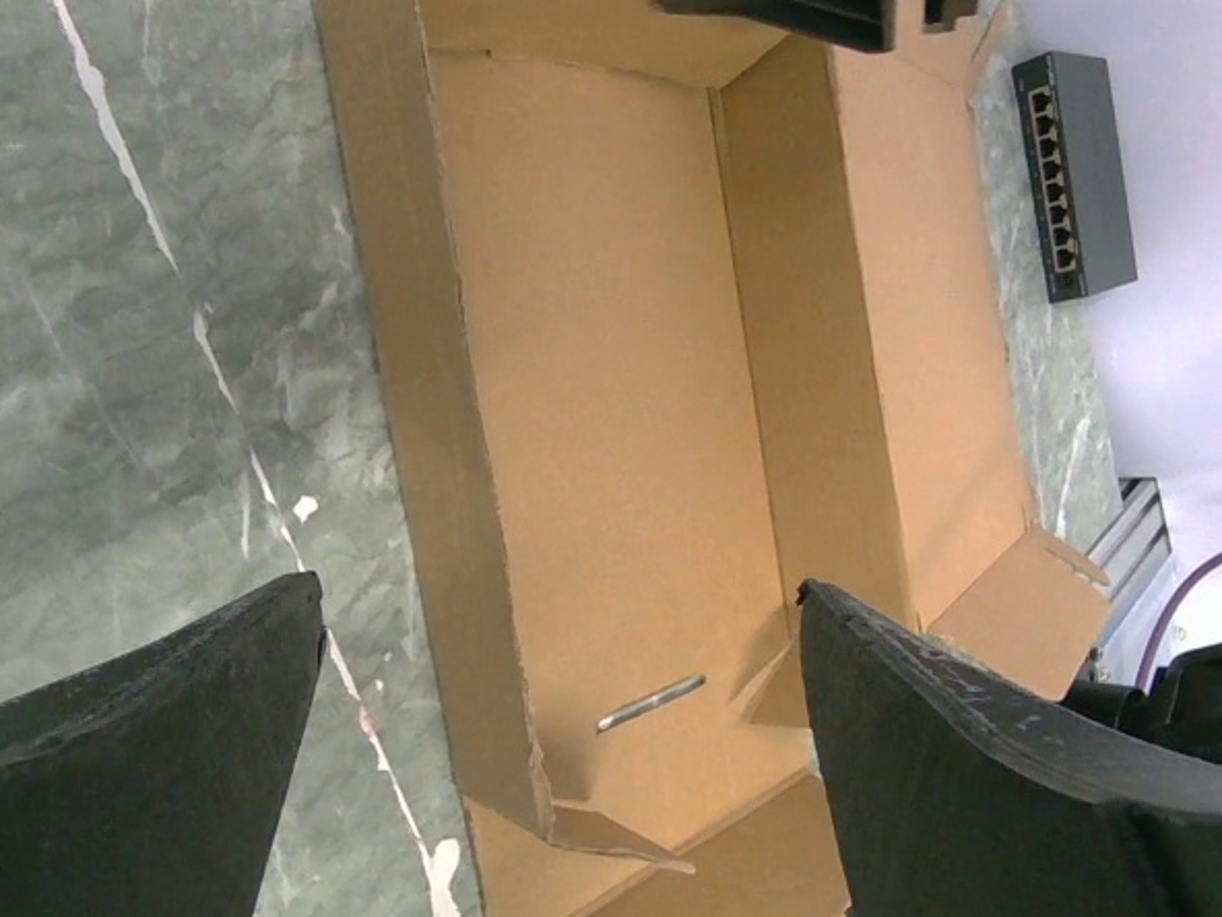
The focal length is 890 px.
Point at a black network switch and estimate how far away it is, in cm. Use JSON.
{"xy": [1074, 176], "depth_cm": 58.0}
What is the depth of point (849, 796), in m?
0.119
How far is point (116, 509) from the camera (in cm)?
23.5
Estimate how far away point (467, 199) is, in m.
0.305
